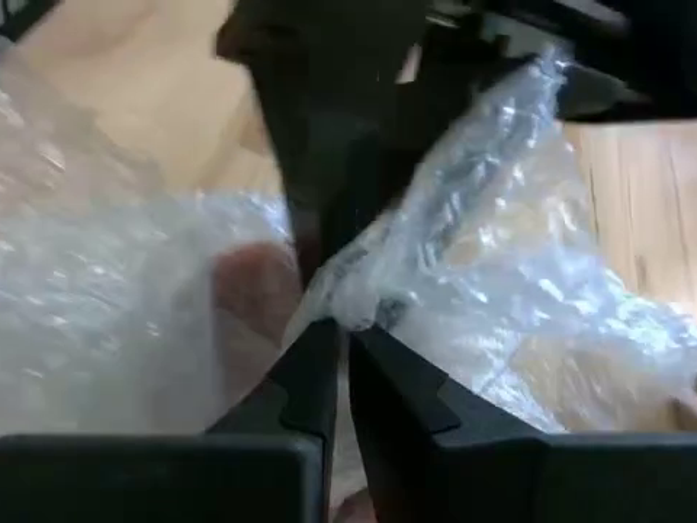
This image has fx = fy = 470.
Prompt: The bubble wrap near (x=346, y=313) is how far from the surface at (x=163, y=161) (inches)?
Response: around 8.7 in

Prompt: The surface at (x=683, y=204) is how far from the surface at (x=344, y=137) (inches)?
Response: around 14.3 in

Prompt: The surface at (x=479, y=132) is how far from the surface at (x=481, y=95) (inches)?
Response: around 0.4 in

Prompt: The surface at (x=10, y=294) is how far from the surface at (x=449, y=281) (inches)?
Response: around 8.1 in

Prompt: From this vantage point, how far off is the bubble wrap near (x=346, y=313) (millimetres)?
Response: around 100 mm

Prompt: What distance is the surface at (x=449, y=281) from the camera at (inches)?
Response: around 4.4 in

